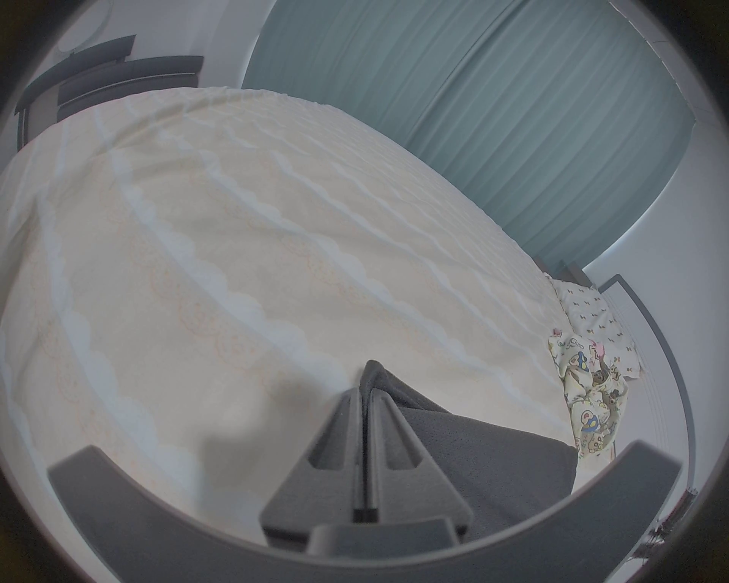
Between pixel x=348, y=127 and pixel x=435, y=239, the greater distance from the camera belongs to pixel x=348, y=127.
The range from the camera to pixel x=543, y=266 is 115.6 cm.
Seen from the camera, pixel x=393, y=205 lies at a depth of 26.8 cm.
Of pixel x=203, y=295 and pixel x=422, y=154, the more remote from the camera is pixel x=422, y=154.
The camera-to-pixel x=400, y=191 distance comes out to 33.0 cm.
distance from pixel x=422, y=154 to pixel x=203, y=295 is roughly 148.1 cm
